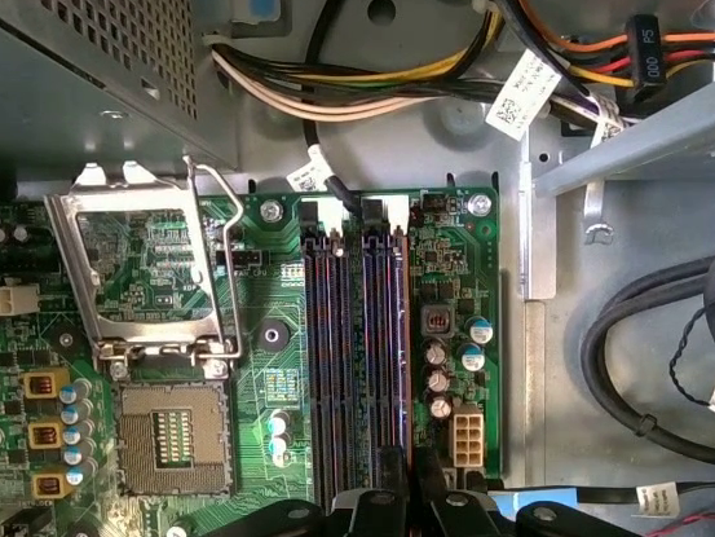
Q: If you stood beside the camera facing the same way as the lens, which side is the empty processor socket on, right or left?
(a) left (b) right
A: (a)
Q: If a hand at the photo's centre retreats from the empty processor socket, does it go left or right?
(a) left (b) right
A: (b)
